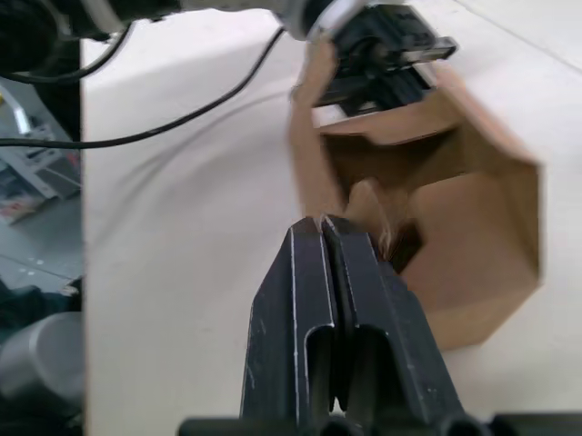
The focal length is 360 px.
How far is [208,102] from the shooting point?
303 millimetres

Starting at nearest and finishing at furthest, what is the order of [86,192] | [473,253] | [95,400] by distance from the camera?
1. [473,253]
2. [95,400]
3. [86,192]

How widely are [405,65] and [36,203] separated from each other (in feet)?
4.42

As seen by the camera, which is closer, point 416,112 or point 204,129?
point 416,112

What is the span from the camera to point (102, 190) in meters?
0.26

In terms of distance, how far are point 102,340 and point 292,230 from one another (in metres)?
0.17

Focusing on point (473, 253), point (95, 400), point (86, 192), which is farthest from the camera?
point (86, 192)

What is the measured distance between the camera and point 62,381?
28.7 centimetres

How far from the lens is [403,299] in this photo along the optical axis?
0.209ft

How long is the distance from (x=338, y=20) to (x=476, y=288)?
0.16m

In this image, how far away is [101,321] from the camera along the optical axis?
0.20m

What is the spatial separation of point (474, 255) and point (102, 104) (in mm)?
342

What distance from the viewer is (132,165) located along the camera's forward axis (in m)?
0.28

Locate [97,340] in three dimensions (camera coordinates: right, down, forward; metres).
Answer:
(-0.107, 0.069, 0.194)

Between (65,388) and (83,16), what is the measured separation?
0.915 ft

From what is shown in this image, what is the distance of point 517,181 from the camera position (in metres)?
0.10

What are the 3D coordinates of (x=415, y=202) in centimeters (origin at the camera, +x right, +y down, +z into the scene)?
(3.7, -0.4, 10.5)

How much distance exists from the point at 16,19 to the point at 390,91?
21.5 cm

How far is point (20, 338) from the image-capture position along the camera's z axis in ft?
0.98

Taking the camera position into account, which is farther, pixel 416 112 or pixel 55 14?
pixel 55 14

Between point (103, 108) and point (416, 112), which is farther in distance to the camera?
point (103, 108)

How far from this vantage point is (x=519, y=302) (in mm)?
119

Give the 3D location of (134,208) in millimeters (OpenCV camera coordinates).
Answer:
(-110, -5, 249)
